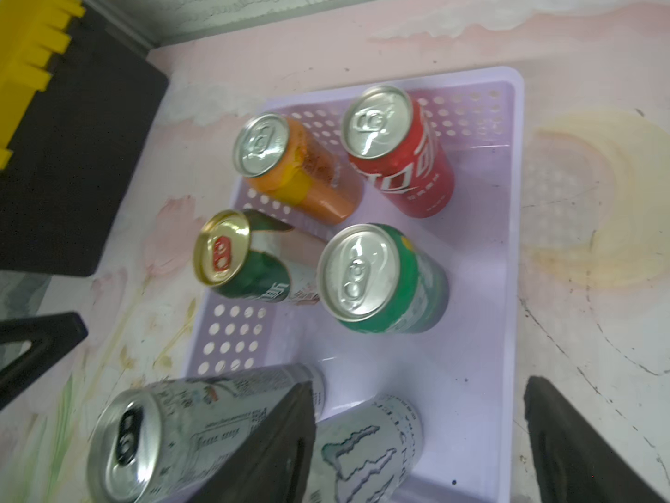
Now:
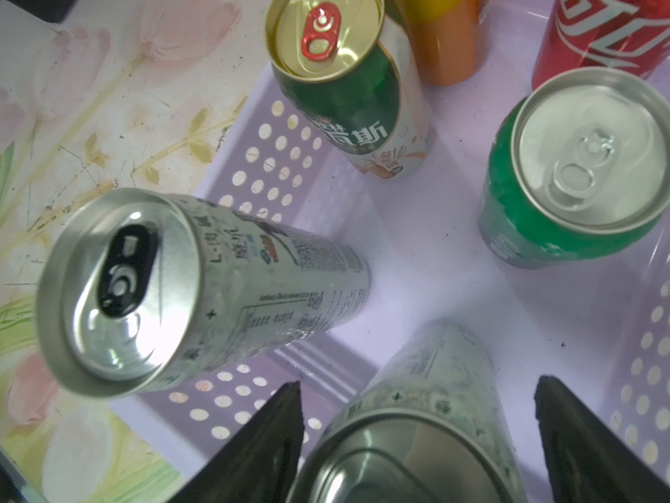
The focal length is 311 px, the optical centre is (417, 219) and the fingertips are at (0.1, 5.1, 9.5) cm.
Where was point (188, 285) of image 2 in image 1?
[156, 433]
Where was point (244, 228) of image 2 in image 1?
[191, 387]
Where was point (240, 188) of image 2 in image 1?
[211, 354]
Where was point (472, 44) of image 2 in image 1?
[340, 195]
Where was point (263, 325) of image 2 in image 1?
[214, 443]
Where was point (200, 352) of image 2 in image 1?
[169, 469]
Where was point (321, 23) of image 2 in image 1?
[220, 249]
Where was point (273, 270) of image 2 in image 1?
[214, 406]
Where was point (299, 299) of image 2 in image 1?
[242, 418]
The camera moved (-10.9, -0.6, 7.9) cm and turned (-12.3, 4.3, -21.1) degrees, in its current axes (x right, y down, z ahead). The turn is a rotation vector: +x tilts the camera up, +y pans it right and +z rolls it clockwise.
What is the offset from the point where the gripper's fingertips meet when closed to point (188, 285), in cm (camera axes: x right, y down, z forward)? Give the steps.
In image 1: (156, 433)
Lens distortion: small
With the camera's turn undone = (156, 433) rotated by (12.3, -4.3, 21.1) degrees = (90, 253)
Parallax in x = 90 - 188 = -98 px
Pixels from centre = 90 - 417 = -327 px
Depth = (focal length * move right - pixels from centre * move ahead) / parallax = (311 * (-10.9) - (-327) * 7.9) / (-98) = (-3389.9 - (-2583.3)) / (-98) = -806.6 / (-98) = 8.2 cm
Right of the camera = (x - centre x) * depth / focal length = (188 - 417) * 8.2 / 311 = -6.0 cm
Down from the camera = (y - centre y) * depth / focal length = (285 - 219) * 8.2 / 311 = 1.7 cm
From the fingertips = (right, down, depth) - fingertips = (-6.0, 1.7, 8.2) - (0.1, 5.1, 9.5) = (-6.1, -3.4, -1.3) cm
Between the fingers? no
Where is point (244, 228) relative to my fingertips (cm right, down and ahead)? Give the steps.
In image 1: (191, 387)
Lens distortion: small
With the camera's turn undone = (191, 387) rotated by (12.3, -4.3, 21.1) degrees = (134, 224)
Parallax in x = 134 - 244 = -110 px
Pixels from centre = 134 - 417 = -283 px
Depth = (focal length * move right - pixels from centre * move ahead) / parallax = (311 * (-10.9) - (-283) * 7.9) / (-110) = (-3389.9 - (-2235.7)) / (-110) = -1154.2 / (-110) = 10.5 cm
Right of the camera = (x - centre x) * depth / focal length = (244 - 417) * 10.5 / 311 = -5.8 cm
Down from the camera = (y - centre y) * depth / focal length = (228 - 219) * 10.5 / 311 = 0.3 cm
From the fingertips = (right, down, depth) - fingertips = (-5.8, 0.3, 10.5) - (0.1, 5.1, 9.5) = (-5.9, -4.8, 1.0) cm
Between the fingers? no
